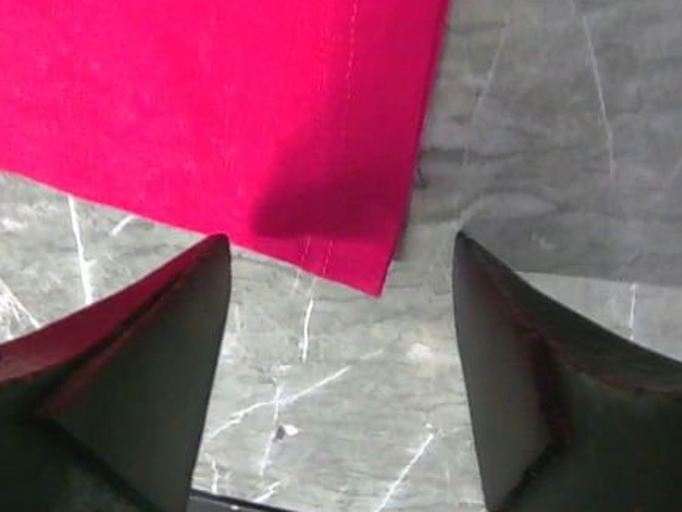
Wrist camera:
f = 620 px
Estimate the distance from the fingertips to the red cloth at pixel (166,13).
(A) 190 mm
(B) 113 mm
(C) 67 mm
(C) 67 mm
